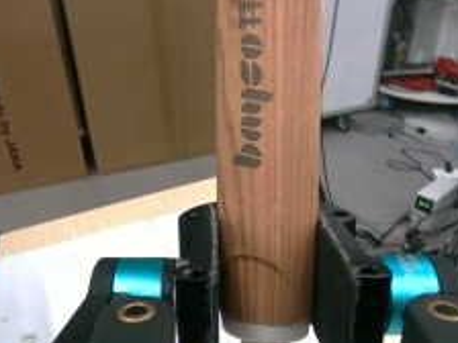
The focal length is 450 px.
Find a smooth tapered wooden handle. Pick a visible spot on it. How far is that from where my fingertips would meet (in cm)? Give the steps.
Where the fingertips would meet: at (251, 250), depth ≈ 11.2 cm
Smooth tapered wooden handle: at (268, 25), depth ≈ 8.6 cm
Ahead = object depth - fingertip depth = 8.6 - 11.2 = -2.6 cm
Right of the fingertips ≈ 0.1 cm
Down from the fingertips ≈ -4.5 cm
Straight-line distance = √(ahead² + right² + down²) = √((-2.6)² + 0.1² + (-4.5)²) = 5.2 cm
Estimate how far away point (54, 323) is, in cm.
53.3
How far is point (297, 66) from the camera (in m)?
0.089
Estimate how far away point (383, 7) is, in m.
2.451
